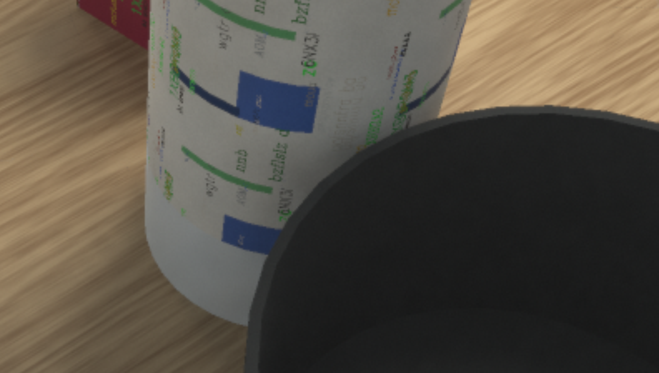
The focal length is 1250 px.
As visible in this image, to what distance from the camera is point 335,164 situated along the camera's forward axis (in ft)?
1.12

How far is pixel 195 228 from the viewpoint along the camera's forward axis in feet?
1.24

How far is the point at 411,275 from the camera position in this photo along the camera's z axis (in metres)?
0.39

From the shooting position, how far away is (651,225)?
14.67 inches

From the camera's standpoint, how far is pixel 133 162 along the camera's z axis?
0.44 m

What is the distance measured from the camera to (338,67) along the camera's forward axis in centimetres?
31.2

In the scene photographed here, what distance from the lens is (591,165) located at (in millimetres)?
362
